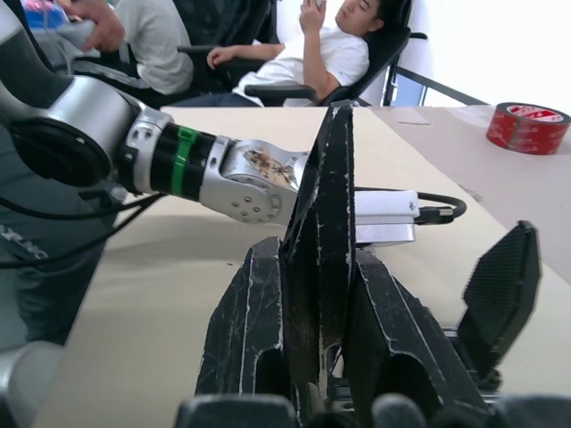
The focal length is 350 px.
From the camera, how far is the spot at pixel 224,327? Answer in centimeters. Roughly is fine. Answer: 6 centimeters
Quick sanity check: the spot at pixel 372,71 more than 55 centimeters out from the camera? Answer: Yes
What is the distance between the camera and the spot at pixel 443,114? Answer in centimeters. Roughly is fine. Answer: 68 centimeters
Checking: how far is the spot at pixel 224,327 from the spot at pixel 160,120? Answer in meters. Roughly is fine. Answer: 0.23 meters
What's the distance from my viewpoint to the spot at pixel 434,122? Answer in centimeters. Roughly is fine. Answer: 64 centimeters
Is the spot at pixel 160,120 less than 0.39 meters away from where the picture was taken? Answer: Yes
